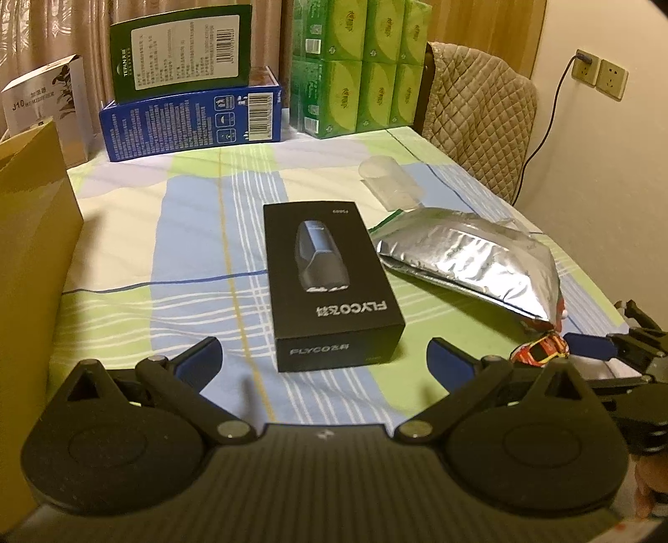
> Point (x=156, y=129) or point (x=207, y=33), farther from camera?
point (x=156, y=129)
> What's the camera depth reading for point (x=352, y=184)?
around 37.1cm
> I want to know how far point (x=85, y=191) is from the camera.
around 32.2cm
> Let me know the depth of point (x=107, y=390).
around 6.5cm
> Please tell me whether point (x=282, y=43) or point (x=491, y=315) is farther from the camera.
point (x=282, y=43)
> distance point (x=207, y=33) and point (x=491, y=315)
around 46.6cm
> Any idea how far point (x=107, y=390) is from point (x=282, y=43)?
around 143.5cm
